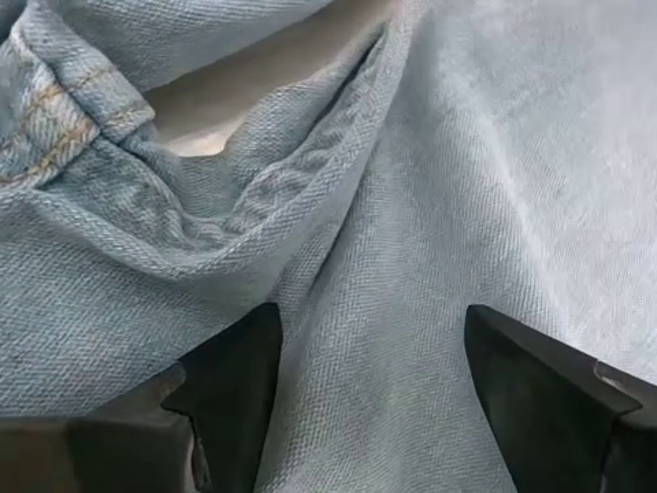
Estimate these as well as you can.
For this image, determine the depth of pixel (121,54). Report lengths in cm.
11.6 centimetres.

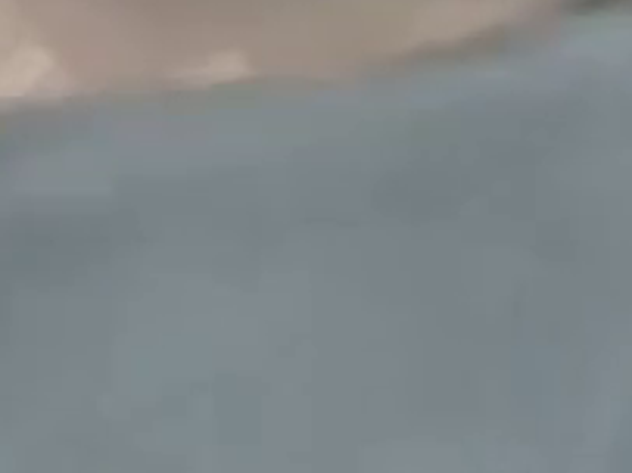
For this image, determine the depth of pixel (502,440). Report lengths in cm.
28.4 centimetres.

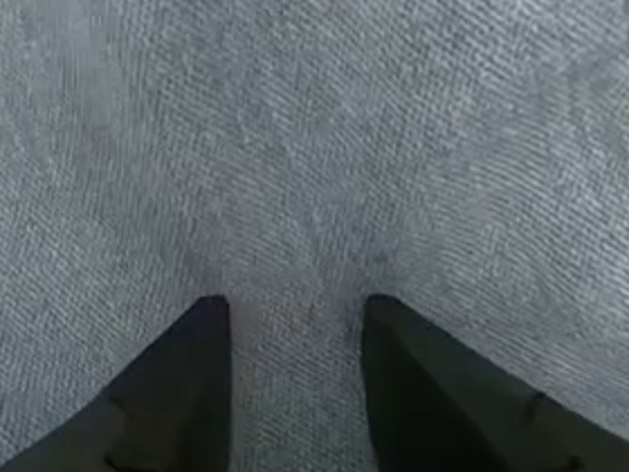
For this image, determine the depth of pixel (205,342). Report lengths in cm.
8.6 centimetres.

